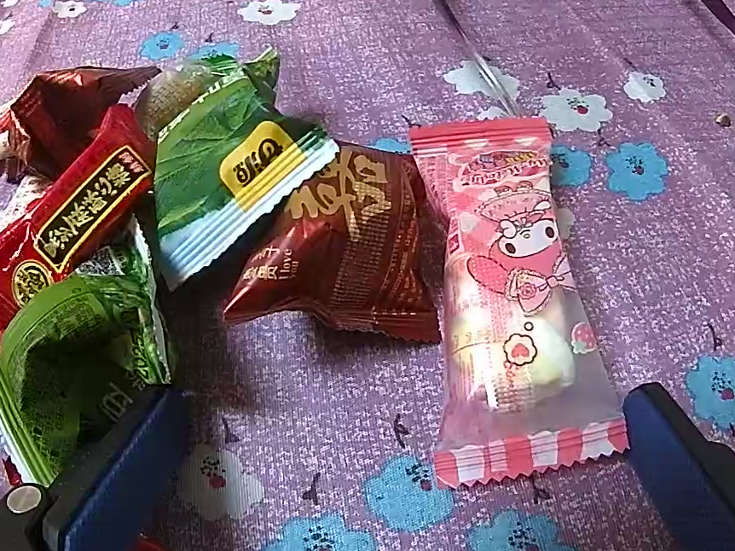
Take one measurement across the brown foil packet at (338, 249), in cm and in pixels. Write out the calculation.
Actual size ≈ 4.1 cm
Opposite edges: (331, 326), (349, 145)
Size in the image = √((349 - 331)² + (326 - 145)²) = 182 px
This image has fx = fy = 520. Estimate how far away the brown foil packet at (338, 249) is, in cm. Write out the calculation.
Distance from the camera = focal length · actual size / size in the image = 520 · 4.1 / 182 = 11.7 cm
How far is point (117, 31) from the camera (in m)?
0.214
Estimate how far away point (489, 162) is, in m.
0.138
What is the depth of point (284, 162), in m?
0.116
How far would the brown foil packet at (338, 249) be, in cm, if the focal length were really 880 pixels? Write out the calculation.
Distance from the camera = focal length · actual size / size in the image = 880 · 4.1 / 182 = 19.8 cm
